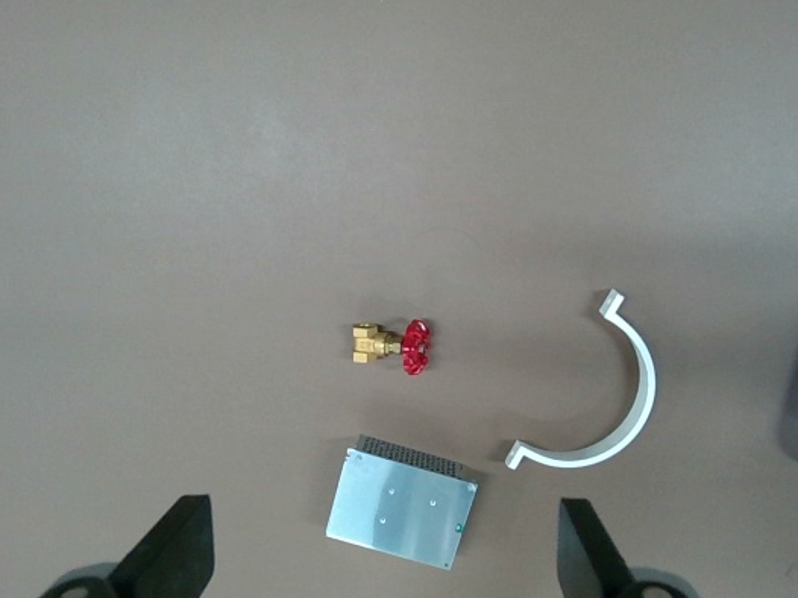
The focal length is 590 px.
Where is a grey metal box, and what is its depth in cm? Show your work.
Location: (402, 503)
Opposite edges: (339, 484), (466, 520)
Apparent span = sqrt((466 - 339)^2 + (520 - 484)^2) = 132 px
True span: about 12.8 cm
Distance from the camera = focal length * true span / apparent span = 590 * 12.8 / 132 = 57.2 cm
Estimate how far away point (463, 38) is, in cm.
52.6
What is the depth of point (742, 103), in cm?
52.4
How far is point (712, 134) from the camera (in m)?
0.530
